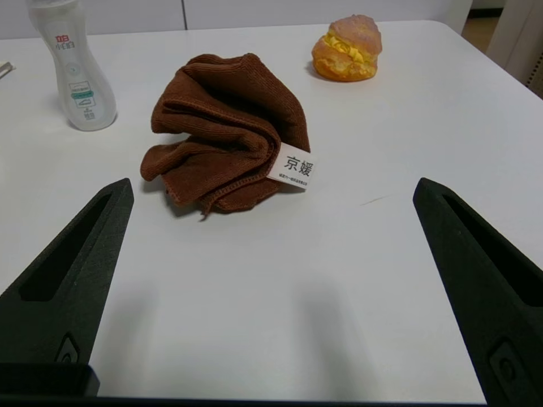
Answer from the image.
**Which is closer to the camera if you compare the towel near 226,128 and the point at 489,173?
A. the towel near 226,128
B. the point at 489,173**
A

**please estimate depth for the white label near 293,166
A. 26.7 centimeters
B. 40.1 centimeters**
A

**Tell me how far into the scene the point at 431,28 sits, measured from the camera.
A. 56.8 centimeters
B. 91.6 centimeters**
A

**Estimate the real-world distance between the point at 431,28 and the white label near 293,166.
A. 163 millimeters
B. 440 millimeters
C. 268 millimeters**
B

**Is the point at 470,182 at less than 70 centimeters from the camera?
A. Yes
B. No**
A

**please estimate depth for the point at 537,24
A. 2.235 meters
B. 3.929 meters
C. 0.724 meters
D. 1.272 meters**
D

